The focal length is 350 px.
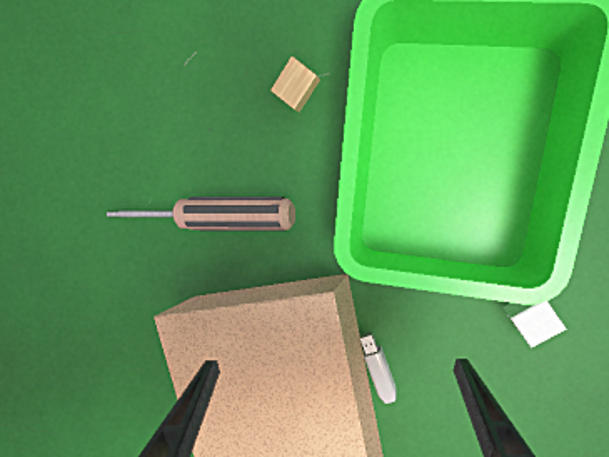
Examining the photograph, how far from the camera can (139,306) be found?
0.287 m

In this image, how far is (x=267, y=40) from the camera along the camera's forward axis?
0.767ft

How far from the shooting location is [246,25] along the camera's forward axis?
0.237m

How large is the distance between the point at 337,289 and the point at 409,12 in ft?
0.472

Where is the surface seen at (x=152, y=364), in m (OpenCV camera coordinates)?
(-0.118, 0.110, 0.290)

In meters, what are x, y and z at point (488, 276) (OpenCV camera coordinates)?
(0.099, 0.026, 0.175)

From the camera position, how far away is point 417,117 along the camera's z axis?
0.208 metres

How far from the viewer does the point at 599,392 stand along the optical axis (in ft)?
0.628

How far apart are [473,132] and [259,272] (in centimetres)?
16.5

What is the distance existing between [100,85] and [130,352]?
7.83 inches

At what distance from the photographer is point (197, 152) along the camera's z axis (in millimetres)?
257

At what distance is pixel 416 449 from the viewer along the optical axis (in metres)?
0.232

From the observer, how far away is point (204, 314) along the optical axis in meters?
0.218
